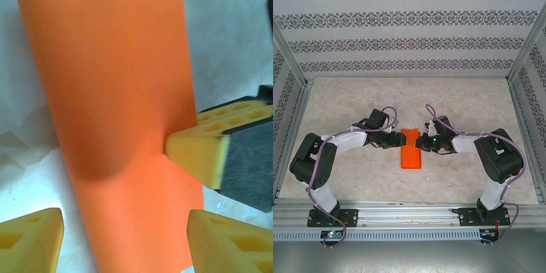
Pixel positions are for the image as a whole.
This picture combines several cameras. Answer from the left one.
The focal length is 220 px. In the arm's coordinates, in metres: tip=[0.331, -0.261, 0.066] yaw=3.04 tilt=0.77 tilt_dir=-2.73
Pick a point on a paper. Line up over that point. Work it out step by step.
Paper: at (116, 85)
Where the gripper would land: (78, 193)
Gap right in the picture ≈ 0.013 m
Gap up in the picture ≈ 0.059 m
Picture right, in the arm's axes = (cos(yaw), sin(yaw)) = (cos(3.04), sin(3.04)) = (-0.995, 0.101)
Picture up, in the arm's axes = (-sin(yaw), cos(yaw)) = (-0.101, -0.995)
Move = gap right * picture right + gap up * picture up = 0.013 * (-0.995, 0.101) + 0.059 * (-0.101, -0.995) = (-0.019, -0.057) m
Target = tip + move = (0.331, -0.261) + (-0.019, -0.057) = (0.312, -0.318) m
Length of the move = sqrt((-0.019)^2 + (-0.057)^2) = 0.060 m
Lined up before the move (within 0.02 m)? 0.060 >= 0.02, so no
